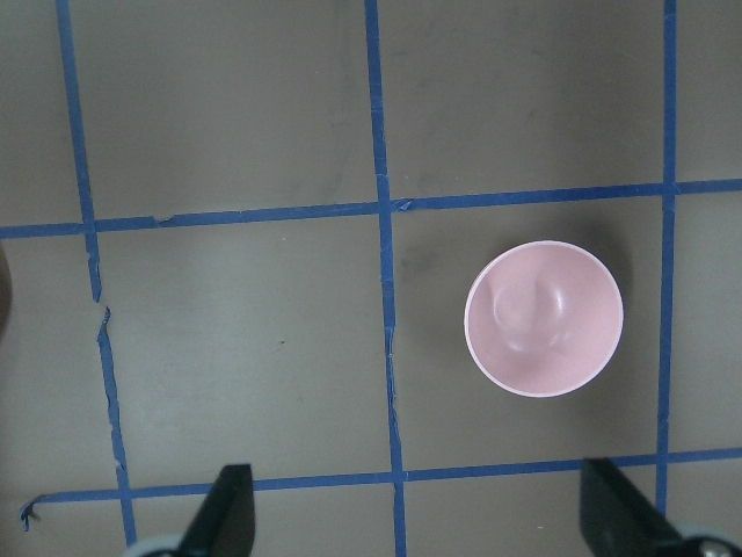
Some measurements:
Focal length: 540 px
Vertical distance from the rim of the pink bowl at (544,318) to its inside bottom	5.2 cm
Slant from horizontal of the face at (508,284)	4 degrees
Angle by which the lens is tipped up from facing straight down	8 degrees
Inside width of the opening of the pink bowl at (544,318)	11.1 cm
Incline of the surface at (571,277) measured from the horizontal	62 degrees
